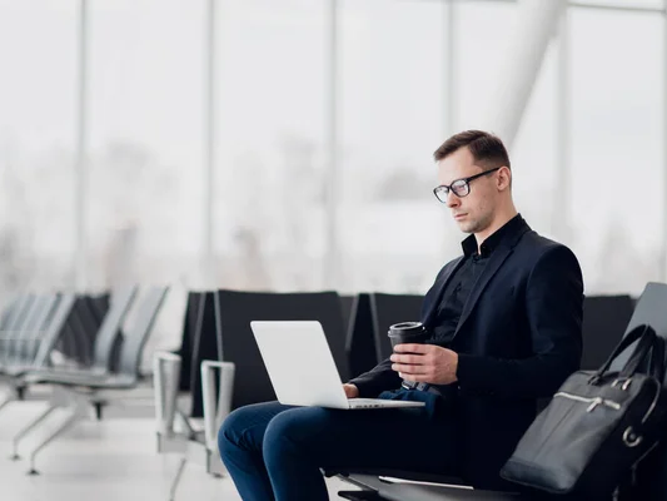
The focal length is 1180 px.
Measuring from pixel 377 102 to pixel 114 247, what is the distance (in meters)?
2.77

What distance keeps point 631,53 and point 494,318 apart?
9472 millimetres

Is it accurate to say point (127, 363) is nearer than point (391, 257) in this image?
Yes

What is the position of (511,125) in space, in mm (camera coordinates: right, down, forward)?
(1329, -932, 8792)

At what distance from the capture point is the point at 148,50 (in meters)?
10.6

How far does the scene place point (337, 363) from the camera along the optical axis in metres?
4.25

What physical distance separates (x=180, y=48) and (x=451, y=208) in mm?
8079

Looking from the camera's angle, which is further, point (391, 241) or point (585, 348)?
point (391, 241)

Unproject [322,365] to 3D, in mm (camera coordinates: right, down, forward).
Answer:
(-25, 258, 2657)

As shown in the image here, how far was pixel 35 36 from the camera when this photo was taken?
1039cm

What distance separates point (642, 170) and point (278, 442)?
9599mm

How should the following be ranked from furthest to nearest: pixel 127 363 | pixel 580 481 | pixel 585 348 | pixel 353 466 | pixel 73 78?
pixel 73 78, pixel 127 363, pixel 585 348, pixel 353 466, pixel 580 481

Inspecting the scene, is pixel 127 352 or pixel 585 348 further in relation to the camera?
pixel 127 352

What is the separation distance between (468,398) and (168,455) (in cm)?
422

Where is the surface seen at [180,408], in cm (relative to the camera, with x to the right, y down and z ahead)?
(-70, 72, 537)

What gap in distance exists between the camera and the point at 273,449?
2.68m

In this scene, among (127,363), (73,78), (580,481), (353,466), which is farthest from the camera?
(73,78)

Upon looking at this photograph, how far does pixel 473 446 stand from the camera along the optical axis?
2.64 m

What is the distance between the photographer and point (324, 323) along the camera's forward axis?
440cm

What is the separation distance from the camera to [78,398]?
21.9 feet

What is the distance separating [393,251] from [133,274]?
2.43 m

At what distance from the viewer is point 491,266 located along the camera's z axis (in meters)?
2.74

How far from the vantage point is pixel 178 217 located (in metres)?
10.6
